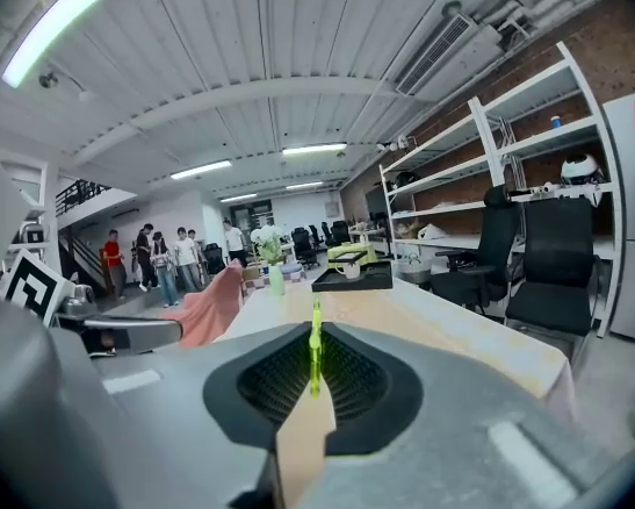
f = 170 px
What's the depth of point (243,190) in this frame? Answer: 477 centimeters
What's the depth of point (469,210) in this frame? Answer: 180 centimeters
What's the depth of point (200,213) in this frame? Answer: 417 centimeters
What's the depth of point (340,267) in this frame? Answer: 76 centimeters
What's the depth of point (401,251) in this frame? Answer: 356 centimeters
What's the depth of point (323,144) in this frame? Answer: 273 centimeters
